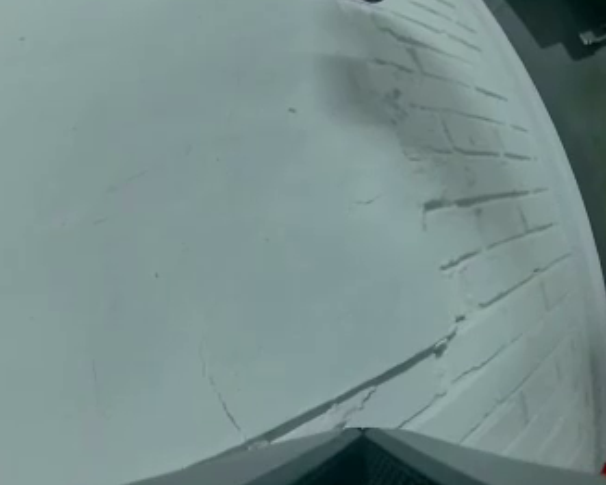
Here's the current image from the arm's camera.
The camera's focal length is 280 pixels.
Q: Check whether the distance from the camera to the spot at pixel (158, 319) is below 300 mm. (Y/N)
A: Y
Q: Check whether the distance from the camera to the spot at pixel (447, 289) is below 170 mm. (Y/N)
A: N
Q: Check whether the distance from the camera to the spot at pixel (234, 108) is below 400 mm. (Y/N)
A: Y
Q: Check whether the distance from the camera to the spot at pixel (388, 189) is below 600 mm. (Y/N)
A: Y
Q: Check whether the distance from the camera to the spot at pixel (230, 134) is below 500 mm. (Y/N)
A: Y
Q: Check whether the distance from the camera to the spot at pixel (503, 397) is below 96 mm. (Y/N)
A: N
